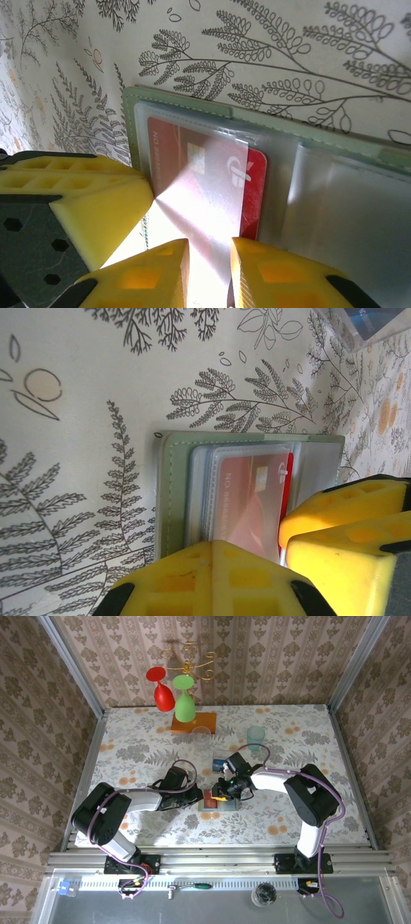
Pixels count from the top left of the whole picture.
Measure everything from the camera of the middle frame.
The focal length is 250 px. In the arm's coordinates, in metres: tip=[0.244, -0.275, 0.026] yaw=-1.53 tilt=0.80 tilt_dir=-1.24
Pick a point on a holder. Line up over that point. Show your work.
Holder: at (376, 317)
Where the gripper would land: (191, 541)
Error right in the picture ≈ 0.126 m
Error up in the picture ≈ 0.102 m
Picture right, in the arm's axes = (cos(yaw), sin(yaw)) = (cos(-1.53), sin(-1.53)) = (0.041, -0.999)
Picture up, in the arm's axes = (-sin(yaw), cos(yaw)) = (0.999, 0.041)
Move = error right × picture right + error up × picture up = 0.126 × (0.041, -0.999) + 0.102 × (0.999, 0.041) = (0.107, -0.122) m
Goal = tip + move = (0.244, -0.275) + (0.107, -0.122) = (0.351, -0.397) m
Length of the move = √(0.107² + (-0.122)²) = 0.162 m
Lined up to begin with (within 0.02 m)? 0.162 ≥ 0.02, so no
